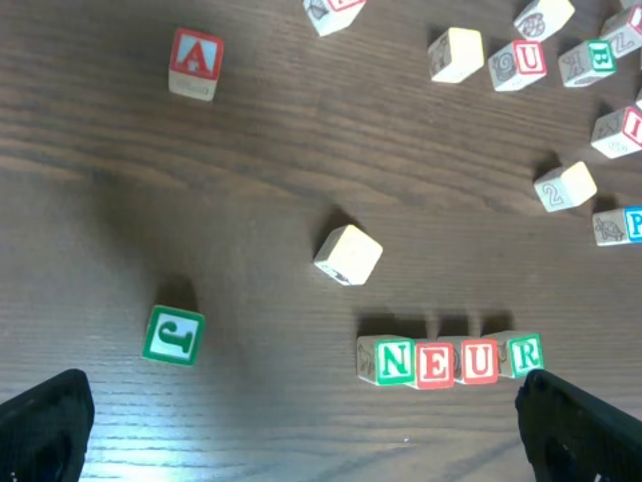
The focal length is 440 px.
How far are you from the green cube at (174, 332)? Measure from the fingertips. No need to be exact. 171 mm.
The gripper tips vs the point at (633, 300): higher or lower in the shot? Lower.
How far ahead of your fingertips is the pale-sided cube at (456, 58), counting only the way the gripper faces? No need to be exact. 293 mm.
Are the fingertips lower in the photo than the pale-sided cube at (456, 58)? Yes.
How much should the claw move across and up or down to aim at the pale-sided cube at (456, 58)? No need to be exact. Right by 120 mm and up by 52 mm.
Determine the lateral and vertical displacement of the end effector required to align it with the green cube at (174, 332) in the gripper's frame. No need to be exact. Left by 73 mm and down by 85 mm.
